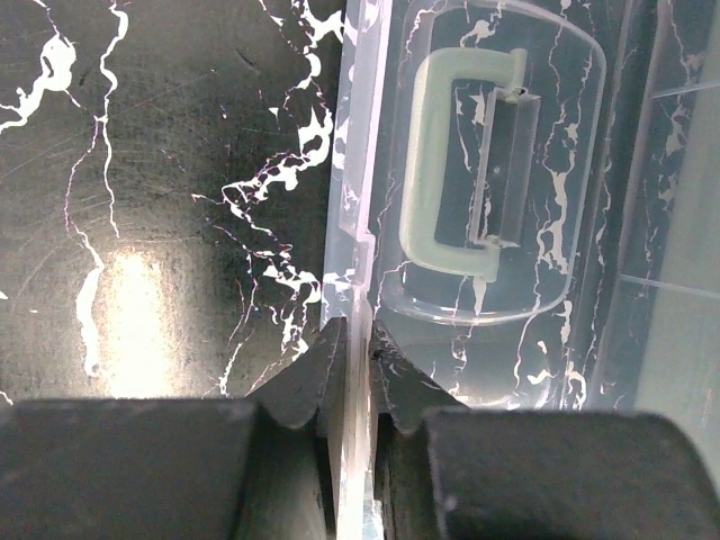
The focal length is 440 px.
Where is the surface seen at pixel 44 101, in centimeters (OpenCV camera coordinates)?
(-12.5, -6.8, 17.1)

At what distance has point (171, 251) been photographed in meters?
0.196

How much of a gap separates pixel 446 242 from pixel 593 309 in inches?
4.84

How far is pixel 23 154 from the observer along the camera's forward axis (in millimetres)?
172

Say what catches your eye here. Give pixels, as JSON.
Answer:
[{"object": "clear lid", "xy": [540, 124]}]

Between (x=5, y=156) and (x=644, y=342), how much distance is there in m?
0.375

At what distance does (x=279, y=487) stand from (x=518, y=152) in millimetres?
236

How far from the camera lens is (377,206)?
22.6 centimetres

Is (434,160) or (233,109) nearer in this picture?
(233,109)

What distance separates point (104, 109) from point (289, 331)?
0.126 meters

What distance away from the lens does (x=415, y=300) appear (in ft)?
0.794

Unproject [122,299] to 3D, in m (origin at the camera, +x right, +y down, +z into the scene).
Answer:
(-0.106, 0.011, 0.193)

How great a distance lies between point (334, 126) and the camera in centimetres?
21.1

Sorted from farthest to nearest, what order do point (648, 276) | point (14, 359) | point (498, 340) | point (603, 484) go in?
point (648, 276)
point (498, 340)
point (14, 359)
point (603, 484)

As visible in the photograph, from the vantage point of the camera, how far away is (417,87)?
0.726ft

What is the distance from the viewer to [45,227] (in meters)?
0.179

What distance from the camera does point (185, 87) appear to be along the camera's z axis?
187 mm

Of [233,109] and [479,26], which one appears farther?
[479,26]
